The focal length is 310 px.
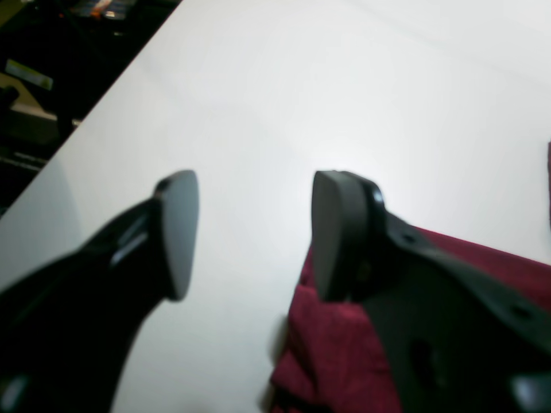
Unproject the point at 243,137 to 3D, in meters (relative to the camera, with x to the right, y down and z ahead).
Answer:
(-0.032, -0.068, 0.304)

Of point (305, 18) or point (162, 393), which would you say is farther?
point (305, 18)

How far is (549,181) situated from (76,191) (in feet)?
1.359

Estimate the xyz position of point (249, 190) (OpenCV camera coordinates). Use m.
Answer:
(-0.023, -0.014, 0.272)

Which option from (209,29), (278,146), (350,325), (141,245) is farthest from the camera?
(209,29)

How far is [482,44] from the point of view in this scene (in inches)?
14.98

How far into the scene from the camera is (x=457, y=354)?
62 mm

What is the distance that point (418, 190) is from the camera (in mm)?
271

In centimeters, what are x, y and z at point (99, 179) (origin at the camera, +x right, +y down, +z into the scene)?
(-16.2, -2.5, 27.9)

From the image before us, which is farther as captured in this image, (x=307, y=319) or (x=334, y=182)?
(x=307, y=319)

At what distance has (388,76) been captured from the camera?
1.147 feet

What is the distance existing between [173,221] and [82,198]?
8.99 inches

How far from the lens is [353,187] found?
0.088 metres

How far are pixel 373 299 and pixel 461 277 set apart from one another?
0.101 ft

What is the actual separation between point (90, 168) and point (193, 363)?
20.2cm

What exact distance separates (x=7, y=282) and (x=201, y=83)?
0.860ft

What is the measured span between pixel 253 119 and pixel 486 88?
247 mm

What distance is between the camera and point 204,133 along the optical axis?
308 millimetres

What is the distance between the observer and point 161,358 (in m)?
0.203

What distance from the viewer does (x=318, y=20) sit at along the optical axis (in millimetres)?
415

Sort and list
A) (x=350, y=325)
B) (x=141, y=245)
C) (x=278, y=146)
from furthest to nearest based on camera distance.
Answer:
(x=278, y=146)
(x=350, y=325)
(x=141, y=245)

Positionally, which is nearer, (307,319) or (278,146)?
(307,319)

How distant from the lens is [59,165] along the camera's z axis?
0.940ft
